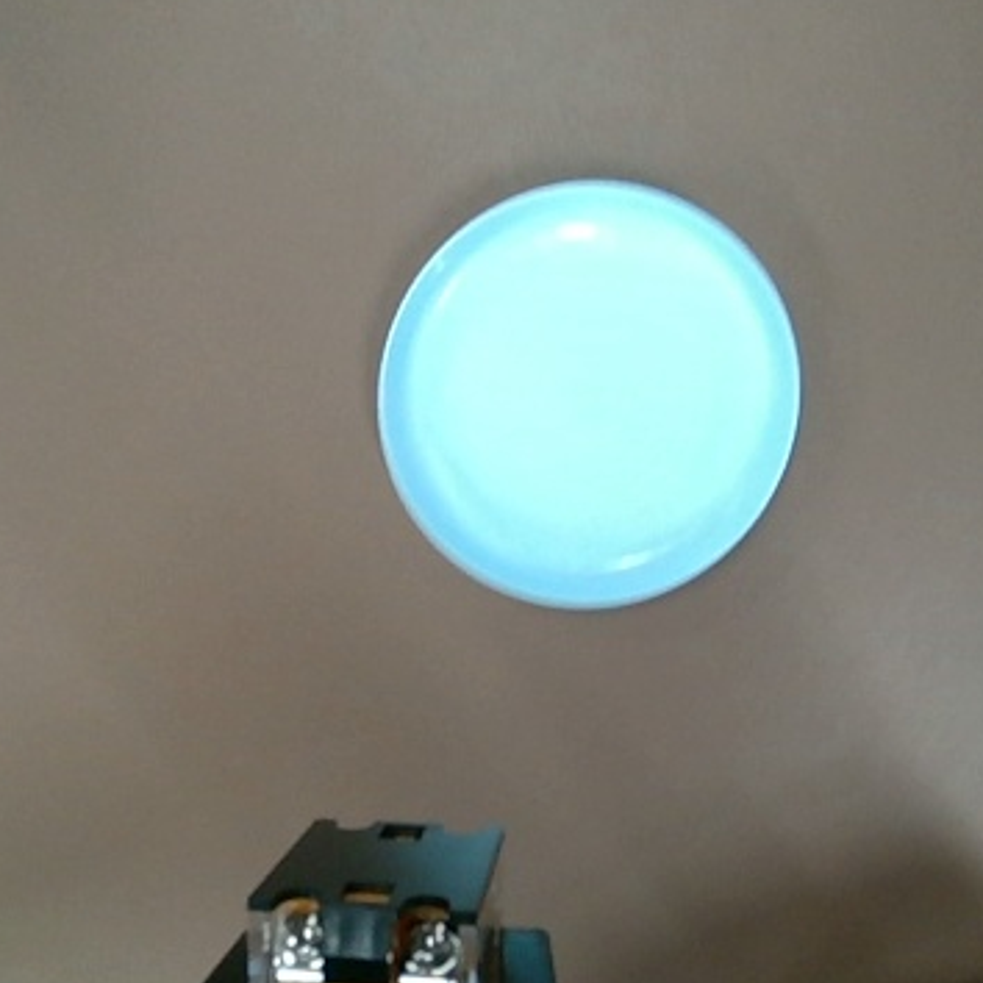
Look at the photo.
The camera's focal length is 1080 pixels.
From the image, the width of the light blue plate is estimated at 185mm.
